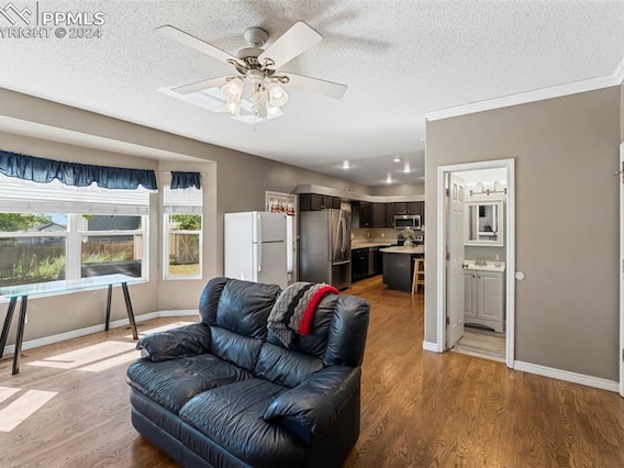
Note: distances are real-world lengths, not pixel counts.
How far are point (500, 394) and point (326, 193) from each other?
17.2ft

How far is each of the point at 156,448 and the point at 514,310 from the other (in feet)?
10.6

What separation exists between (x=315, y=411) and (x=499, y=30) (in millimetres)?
2492

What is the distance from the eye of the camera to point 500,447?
2012 millimetres

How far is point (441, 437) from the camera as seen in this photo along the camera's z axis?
2117mm

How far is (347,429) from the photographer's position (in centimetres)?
186

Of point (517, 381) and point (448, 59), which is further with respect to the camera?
point (517, 381)

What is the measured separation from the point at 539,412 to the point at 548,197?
1858mm

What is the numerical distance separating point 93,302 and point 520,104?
557cm

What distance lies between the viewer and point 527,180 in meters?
3.03

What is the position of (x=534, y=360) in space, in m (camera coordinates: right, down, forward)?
(2.14, 1.22, 3.00)

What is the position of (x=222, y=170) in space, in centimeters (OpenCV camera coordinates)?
(-144, -102, 514)

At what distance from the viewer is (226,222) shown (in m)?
5.11

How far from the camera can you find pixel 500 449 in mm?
1993

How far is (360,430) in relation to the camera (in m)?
2.21

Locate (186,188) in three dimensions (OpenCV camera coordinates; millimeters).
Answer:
(-1946, -707, 4953)

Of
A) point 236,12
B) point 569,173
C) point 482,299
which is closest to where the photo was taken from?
point 236,12

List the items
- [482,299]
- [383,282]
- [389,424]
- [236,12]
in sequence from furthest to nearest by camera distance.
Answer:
[383,282]
[482,299]
[389,424]
[236,12]

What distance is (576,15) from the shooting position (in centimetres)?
186

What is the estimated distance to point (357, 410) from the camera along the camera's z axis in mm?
2000

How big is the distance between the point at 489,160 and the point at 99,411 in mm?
4124

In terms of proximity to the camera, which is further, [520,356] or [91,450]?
[520,356]

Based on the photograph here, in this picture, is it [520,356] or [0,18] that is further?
[520,356]
